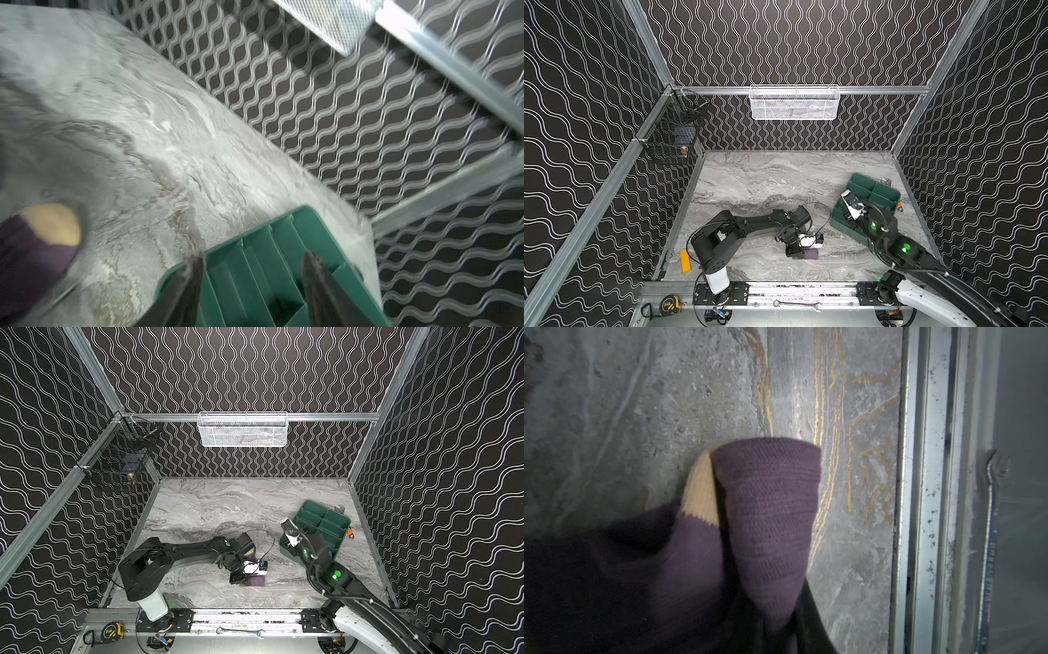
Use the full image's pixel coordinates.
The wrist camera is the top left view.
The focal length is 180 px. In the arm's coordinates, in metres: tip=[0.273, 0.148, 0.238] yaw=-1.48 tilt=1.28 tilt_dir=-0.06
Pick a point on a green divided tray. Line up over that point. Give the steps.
Green divided tray: pixel (272, 248)
Spot straight below the gripper: (173, 317)
Error right in the picture ~ 0.122 m
Error up in the picture ~ 0.082 m
Picture right, in the arm's axes = (cos(yaw), sin(yaw)) = (cos(-1.48), sin(-1.48)) = (0.091, -0.996)
Picture up, in the arm's axes = (-sin(yaw), cos(yaw)) = (0.996, 0.091)
Move = error right * picture right + error up * picture up = 0.122 * (0.091, -0.996) + 0.082 * (0.996, 0.091) = (0.093, -0.114) m
Goal = tip + move = (0.273, 0.148) + (0.093, -0.114) = (0.366, 0.034) m
Distance to move = sqrt(0.093**2 + (-0.114)**2) = 0.147 m
Lined up to begin with (within 0.02 m)? 0.147 >= 0.02, so no
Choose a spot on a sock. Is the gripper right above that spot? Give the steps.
Sock: pixel (40, 243)
Spot straight below the gripper: (173, 317)
Error right in the picture ~ -0.171 m
Error up in the picture ~ 0.058 m
Picture right, in the arm's axes = (cos(yaw), sin(yaw)) = (cos(-1.48), sin(-1.48)) = (0.091, -0.996)
Picture up, in the arm's axes = (-sin(yaw), cos(yaw)) = (0.996, 0.091)
Move = error right * picture right + error up * picture up = -0.171 * (0.091, -0.996) + 0.058 * (0.996, 0.091) = (0.042, 0.176) m
Goal = tip + move = (0.273, 0.148) + (0.042, 0.176) = (0.315, 0.324) m
Distance to move = sqrt(0.042**2 + 0.176**2) = 0.181 m
Lined up (within 0.02 m)? 0.181 >= 0.02, so no
